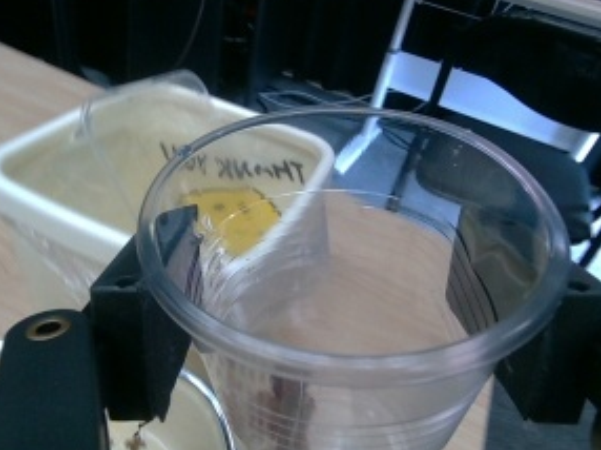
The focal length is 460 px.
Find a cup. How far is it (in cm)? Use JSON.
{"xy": [341, 381], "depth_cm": 6.1}
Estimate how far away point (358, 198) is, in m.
0.145
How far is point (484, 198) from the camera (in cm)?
10.4
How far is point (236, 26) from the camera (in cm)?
177.0
